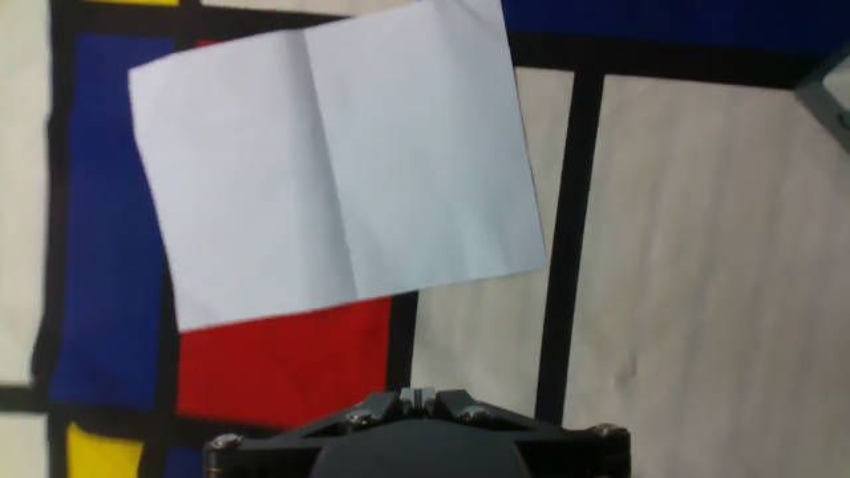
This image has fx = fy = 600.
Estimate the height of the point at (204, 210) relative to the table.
0 cm
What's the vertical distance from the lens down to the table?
41 cm
